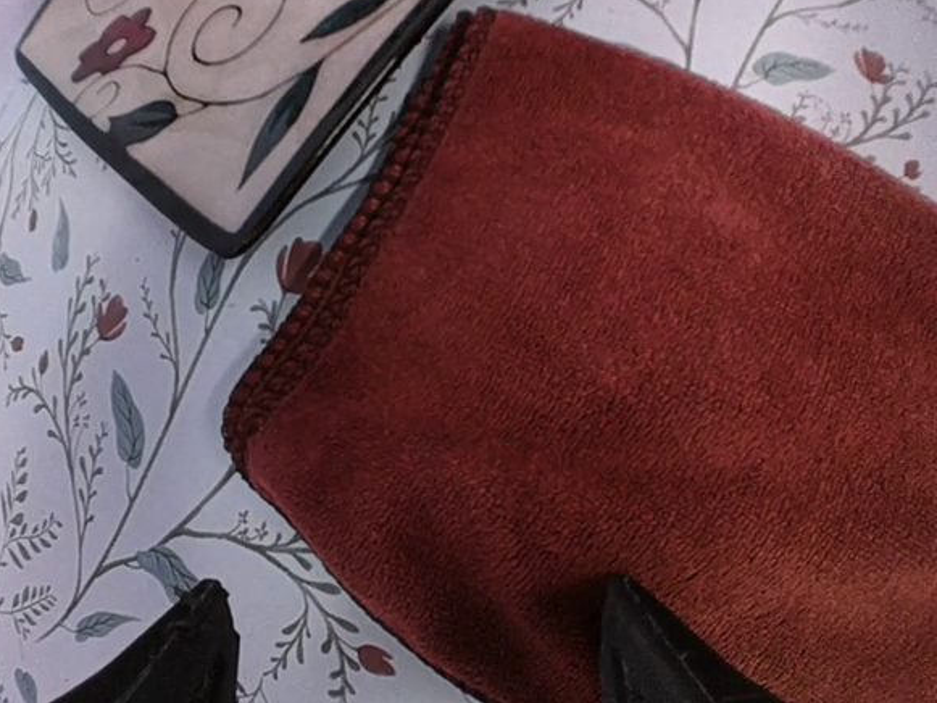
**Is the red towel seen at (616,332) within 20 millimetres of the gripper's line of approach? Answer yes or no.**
No

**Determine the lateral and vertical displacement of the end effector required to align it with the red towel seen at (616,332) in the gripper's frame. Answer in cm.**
You'd move 3.7 centimetres right and 4.4 centimetres up.

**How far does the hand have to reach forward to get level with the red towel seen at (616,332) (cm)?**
Close to 2.8 centimetres.

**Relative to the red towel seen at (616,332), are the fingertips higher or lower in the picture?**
The fingertips are lower in the picture.

